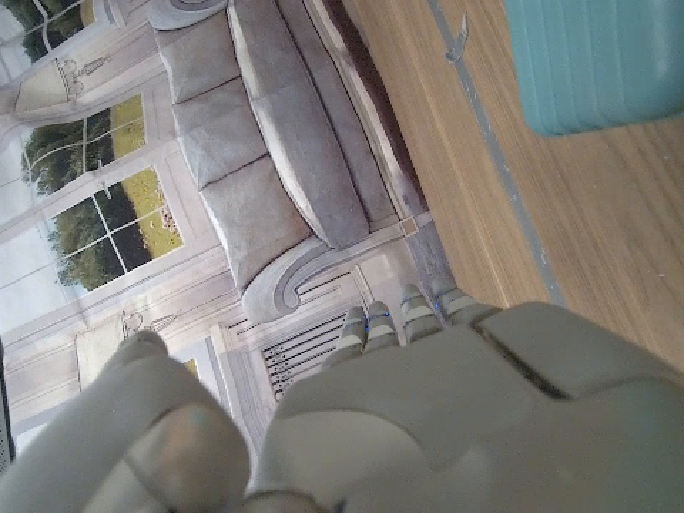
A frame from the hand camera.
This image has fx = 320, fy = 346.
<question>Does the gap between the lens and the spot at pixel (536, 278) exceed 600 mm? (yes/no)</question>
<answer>no</answer>
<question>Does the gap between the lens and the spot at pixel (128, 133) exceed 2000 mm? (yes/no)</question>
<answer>no</answer>
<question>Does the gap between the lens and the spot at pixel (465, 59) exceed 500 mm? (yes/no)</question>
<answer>no</answer>
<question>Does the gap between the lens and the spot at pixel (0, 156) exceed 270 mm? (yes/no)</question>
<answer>yes</answer>
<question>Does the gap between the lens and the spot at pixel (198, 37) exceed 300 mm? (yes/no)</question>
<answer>yes</answer>
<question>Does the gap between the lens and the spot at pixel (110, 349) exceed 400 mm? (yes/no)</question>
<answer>yes</answer>
